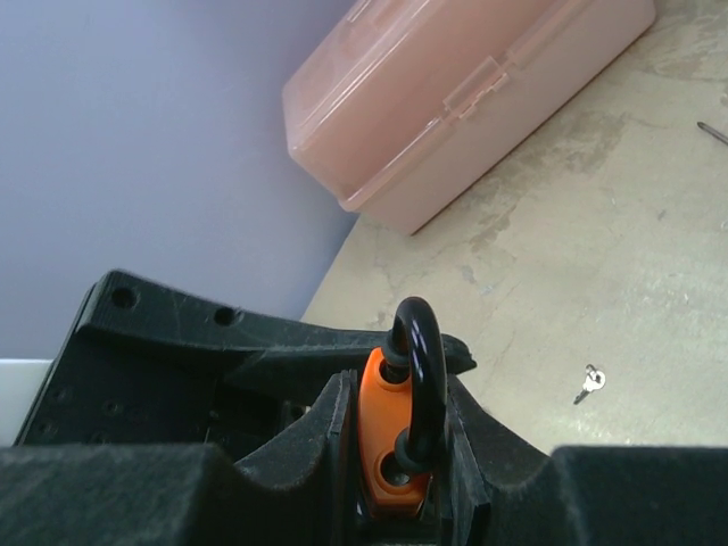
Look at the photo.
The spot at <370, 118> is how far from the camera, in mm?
Somewhere near 549 mm.
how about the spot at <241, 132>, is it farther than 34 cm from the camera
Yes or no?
Yes.
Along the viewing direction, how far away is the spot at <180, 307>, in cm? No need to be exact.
The camera is 18 cm from the spot at <180, 307>.
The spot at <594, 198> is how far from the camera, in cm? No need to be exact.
The spot at <594, 198> sits about 49 cm away.
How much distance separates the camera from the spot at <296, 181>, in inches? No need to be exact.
Estimated at 31 in.
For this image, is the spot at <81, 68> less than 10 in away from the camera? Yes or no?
No.
